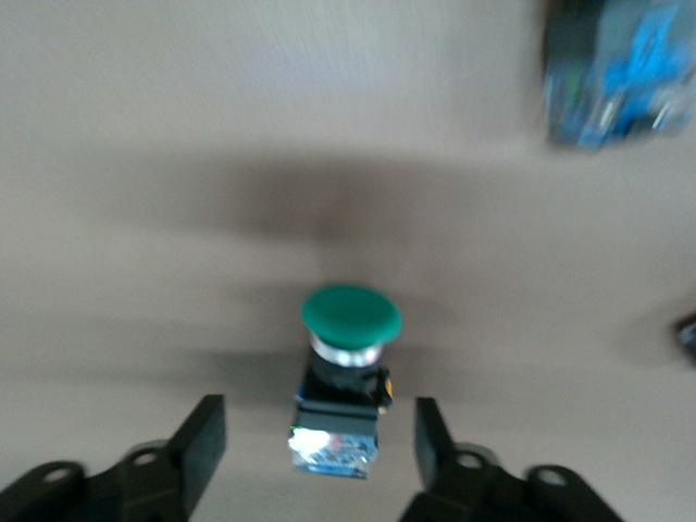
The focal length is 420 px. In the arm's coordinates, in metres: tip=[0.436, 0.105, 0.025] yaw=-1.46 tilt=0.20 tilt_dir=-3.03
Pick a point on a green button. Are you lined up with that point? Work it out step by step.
Green button: at (349, 315)
Spot straight below the gripper: (323, 412)
Error right in the picture ≈ 0.010 m
Error up in the picture ≈ 0.039 m
Picture right, in the arm's axes = (cos(yaw), sin(yaw)) = (cos(-1.46), sin(-1.46)) = (0.111, -0.994)
Picture up, in the arm's axes = (-sin(yaw), cos(yaw)) = (0.994, 0.111)
Move = error right · picture right + error up · picture up = 0.010 · (0.111, -0.994) + 0.039 · (0.994, 0.111) = (0.040, -0.006) m
New position = tip + move = (0.436, 0.105) + (0.040, -0.006) = (0.476, 0.099) m
Length of the move = √(0.040² + (-0.006)²) = 0.040 m
Lined up (within 0.02 m)? 0.040 ≥ 0.02, so no
